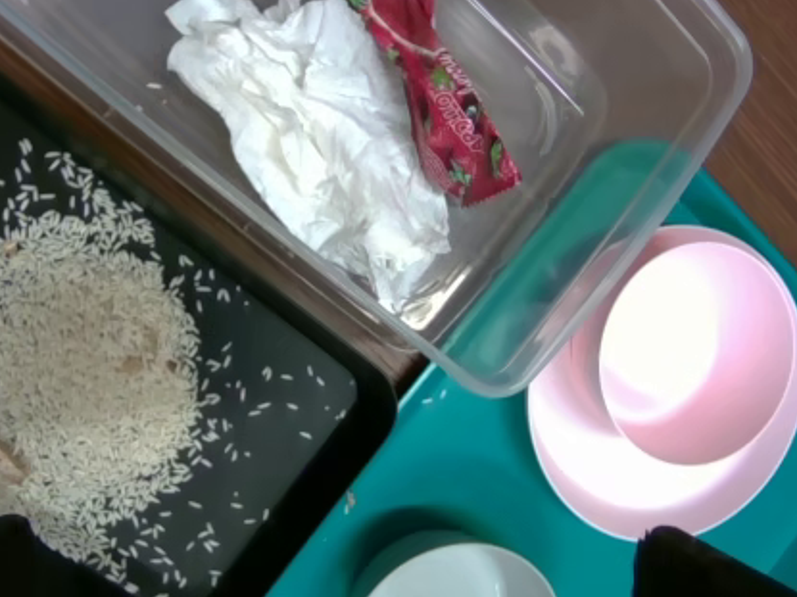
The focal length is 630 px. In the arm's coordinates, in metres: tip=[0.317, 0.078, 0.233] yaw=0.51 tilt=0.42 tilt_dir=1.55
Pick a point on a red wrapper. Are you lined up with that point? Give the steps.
Red wrapper: at (473, 171)
Spot straight below the gripper: (237, 350)
Gap right in the picture ≈ 0.105 m
Gap up in the picture ≈ 0.089 m
Picture right, in the arm's axes = (cos(yaw), sin(yaw)) = (cos(0.51), sin(0.51)) = (0.873, 0.488)
Picture up, in the arm's axes = (-sin(yaw), cos(yaw)) = (-0.488, 0.873)
Move = gap right × picture right + gap up × picture up = 0.105 × (0.873, 0.488) + 0.089 × (-0.488, 0.873) = (0.048, 0.129) m
Target = tip + move = (0.317, 0.078) + (0.048, 0.129) = (0.365, 0.207) m
Distance to move = √(0.048² + 0.129²) = 0.138 m
Lined up (within 0.02 m)? 0.138 ≥ 0.02, so no
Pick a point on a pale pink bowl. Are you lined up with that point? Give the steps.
Pale pink bowl: at (698, 338)
Spot straight below the gripper: (237, 350)
Gap right in the picture ≈ 0.278 m
Gap up in the picture ≈ 0.005 m
Picture right, in the arm's axes = (cos(yaw), sin(yaw)) = (cos(0.51), sin(0.51)) = (0.873, 0.488)
Picture up, in the arm's axes = (-sin(yaw), cos(yaw)) = (-0.488, 0.873)
Move = gap right × picture right + gap up × picture up = 0.278 × (0.873, 0.488) + 0.005 × (-0.488, 0.873) = (0.240, 0.140) m
Target = tip + move = (0.317, 0.078) + (0.240, 0.140) = (0.557, 0.218) m
Distance to move = √(0.240² + 0.140²) = 0.278 m
Lined up (within 0.02 m)? 0.278 ≥ 0.02, so no
